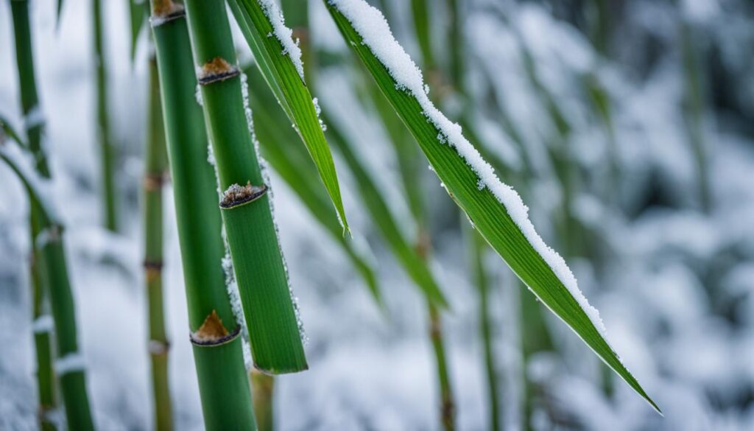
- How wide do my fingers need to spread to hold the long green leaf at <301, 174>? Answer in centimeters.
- 1.9 centimeters
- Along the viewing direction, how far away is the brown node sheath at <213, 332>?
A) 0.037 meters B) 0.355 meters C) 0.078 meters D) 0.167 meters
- B) 0.355 meters
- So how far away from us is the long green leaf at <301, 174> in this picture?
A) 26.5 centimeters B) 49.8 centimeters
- B) 49.8 centimeters
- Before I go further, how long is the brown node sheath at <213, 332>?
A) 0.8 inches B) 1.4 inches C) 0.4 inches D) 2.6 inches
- A) 0.8 inches
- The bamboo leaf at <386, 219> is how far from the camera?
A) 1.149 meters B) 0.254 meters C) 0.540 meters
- C) 0.540 meters
